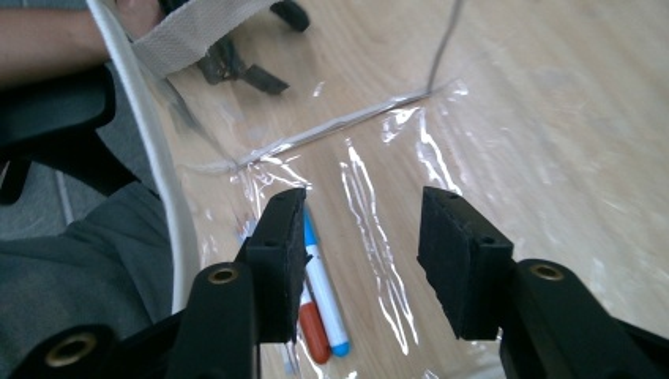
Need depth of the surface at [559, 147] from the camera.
0.307 meters
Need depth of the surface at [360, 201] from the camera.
0.308 meters
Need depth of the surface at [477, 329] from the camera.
0.078 meters
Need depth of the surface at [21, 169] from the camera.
1.052 meters
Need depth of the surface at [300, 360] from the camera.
0.275 meters
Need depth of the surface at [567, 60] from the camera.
0.331 meters
